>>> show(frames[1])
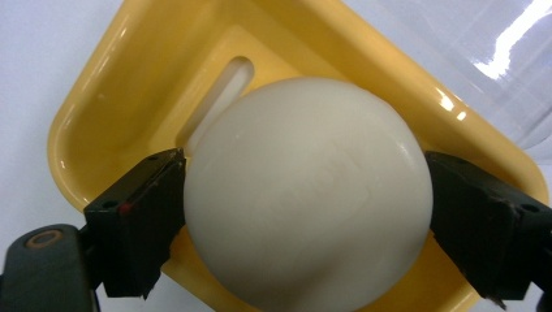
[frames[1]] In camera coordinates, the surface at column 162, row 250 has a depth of 3 inches.
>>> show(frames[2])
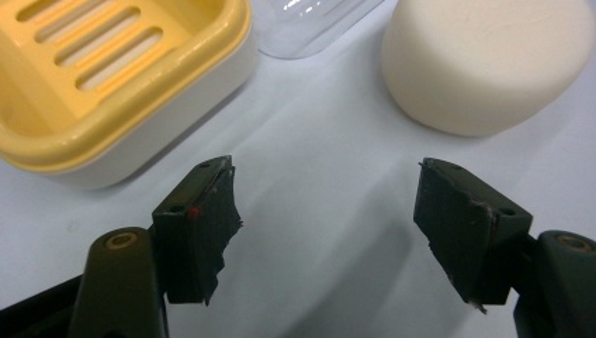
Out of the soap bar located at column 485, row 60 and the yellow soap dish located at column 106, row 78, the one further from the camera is the yellow soap dish.
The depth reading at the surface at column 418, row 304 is 4 inches.
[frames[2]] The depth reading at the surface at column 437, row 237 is 3 inches.
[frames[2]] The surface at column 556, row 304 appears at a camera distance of 2 inches.
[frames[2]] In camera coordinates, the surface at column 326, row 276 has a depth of 4 inches.
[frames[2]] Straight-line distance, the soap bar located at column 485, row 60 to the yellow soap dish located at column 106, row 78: 6 inches.
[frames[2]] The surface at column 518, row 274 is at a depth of 3 inches.
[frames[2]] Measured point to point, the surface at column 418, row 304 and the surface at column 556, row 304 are 2 inches apart.
